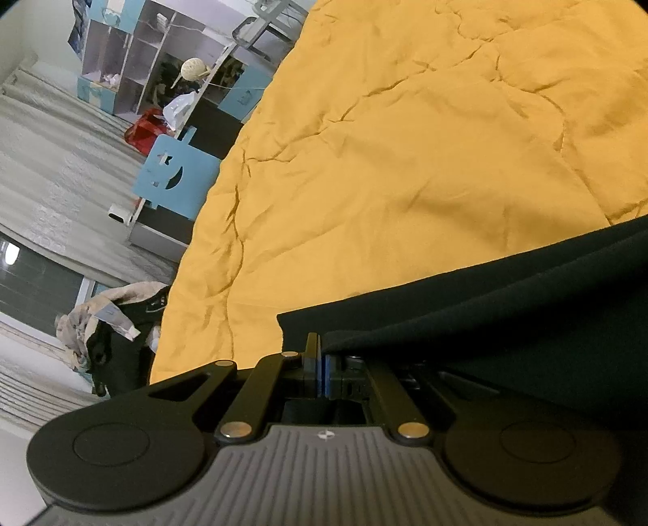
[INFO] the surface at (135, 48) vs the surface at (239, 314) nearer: surface at (239, 314)
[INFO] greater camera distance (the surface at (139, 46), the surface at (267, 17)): surface at (139, 46)
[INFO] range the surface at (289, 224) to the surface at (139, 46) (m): 1.951
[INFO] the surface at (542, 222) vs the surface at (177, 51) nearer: surface at (542, 222)
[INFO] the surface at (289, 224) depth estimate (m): 0.295
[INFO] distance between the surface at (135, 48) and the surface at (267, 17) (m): 0.952
